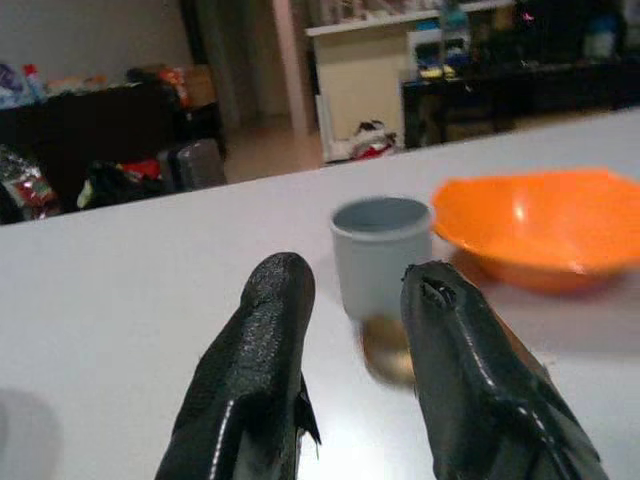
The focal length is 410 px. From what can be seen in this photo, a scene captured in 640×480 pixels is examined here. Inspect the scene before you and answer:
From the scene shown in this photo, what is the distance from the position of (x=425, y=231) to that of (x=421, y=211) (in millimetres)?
30

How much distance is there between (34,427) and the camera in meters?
0.281

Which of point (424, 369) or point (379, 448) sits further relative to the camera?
point (379, 448)

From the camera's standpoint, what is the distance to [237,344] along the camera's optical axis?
0.066 m

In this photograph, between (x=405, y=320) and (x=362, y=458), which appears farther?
(x=362, y=458)

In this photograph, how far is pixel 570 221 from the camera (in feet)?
1.227

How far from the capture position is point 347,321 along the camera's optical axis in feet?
1.087

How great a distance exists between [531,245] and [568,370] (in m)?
0.155

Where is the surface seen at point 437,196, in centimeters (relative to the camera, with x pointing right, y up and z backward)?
(10.9, 4.1, -38.5)

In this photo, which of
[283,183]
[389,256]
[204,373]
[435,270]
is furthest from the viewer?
[283,183]

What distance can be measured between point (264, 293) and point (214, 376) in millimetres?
20

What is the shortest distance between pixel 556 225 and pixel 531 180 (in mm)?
51

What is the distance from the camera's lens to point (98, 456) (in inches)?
9.89

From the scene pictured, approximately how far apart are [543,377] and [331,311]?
0.290 m

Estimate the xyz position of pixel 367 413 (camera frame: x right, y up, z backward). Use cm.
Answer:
(2.8, -10.7, -25.1)

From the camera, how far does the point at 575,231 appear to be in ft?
1.204

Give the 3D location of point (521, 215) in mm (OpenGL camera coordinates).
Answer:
(195, 24, -397)

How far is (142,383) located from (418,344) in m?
0.282

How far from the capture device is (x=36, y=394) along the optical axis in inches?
12.18

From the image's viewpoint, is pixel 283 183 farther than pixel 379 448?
Yes

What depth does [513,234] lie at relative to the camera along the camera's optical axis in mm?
395

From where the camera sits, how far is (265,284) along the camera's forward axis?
0.082 meters

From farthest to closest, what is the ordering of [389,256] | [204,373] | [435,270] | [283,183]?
[283,183]
[389,256]
[435,270]
[204,373]
